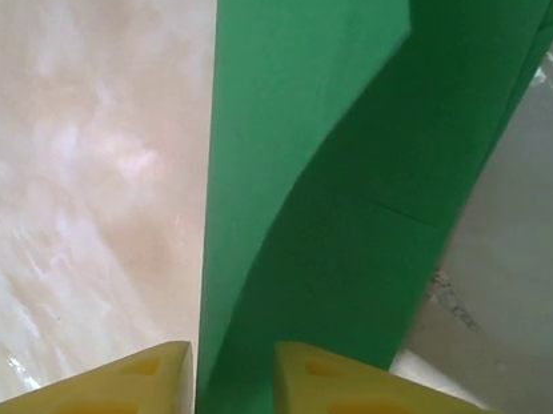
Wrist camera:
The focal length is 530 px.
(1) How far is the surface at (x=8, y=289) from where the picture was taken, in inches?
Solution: approx. 7.1 in
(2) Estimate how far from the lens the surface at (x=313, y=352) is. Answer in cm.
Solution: approx. 8.6 cm
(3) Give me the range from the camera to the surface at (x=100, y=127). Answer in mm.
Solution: approx. 139 mm
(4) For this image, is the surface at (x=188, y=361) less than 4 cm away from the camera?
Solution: no
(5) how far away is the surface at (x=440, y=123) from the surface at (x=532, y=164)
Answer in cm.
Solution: approx. 1.6 cm
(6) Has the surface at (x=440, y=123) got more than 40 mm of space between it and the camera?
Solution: yes
